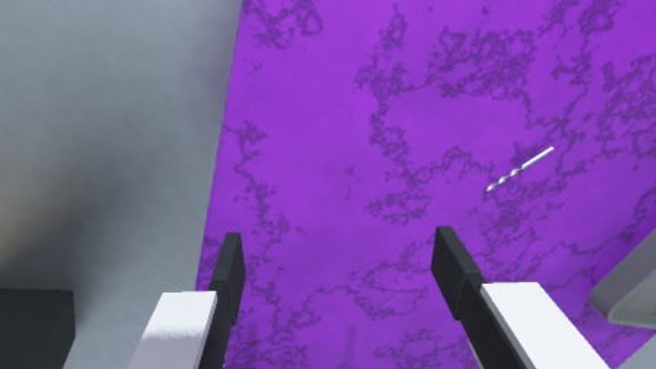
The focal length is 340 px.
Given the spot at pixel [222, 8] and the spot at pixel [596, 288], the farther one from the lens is the spot at pixel [222, 8].
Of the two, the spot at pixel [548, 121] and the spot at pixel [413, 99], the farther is the spot at pixel [548, 121].
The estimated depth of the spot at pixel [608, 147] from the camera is 11.8 inches.
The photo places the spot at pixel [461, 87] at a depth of 9.2 inches.
